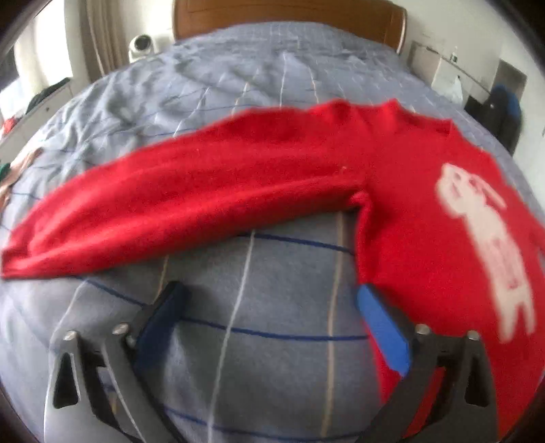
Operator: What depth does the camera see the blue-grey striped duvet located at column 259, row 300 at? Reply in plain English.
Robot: I'd estimate 91 mm.
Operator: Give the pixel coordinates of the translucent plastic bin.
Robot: I don't see any translucent plastic bin in this image.
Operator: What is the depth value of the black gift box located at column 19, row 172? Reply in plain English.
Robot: I don't see any black gift box in this image.
